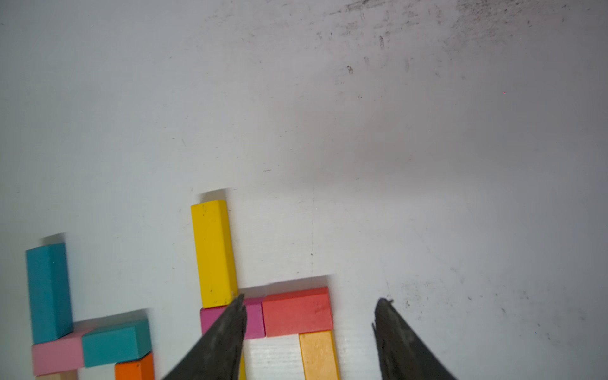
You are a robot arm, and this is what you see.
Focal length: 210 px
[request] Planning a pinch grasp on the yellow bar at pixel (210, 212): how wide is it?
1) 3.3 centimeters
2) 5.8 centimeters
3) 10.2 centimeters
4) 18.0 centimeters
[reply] 1
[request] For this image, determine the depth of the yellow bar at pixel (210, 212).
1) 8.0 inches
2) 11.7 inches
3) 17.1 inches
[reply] 1
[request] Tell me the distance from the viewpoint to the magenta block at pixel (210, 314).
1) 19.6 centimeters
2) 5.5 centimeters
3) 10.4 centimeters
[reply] 1
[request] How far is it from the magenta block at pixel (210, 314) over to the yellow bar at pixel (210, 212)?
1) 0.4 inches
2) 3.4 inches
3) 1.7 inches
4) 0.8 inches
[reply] 2
